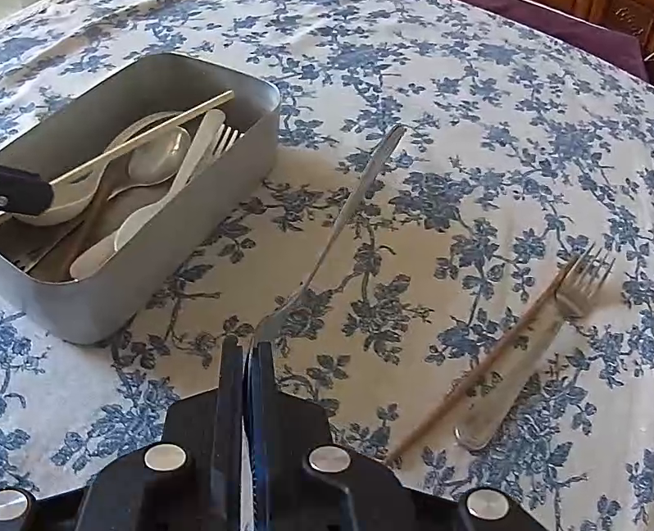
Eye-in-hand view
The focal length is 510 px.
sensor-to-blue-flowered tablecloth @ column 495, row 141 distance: 16 in.
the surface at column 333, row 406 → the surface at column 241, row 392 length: 6 in.
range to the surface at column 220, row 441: 3 in.
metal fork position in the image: column 536, row 338
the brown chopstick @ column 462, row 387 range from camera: 10 in.
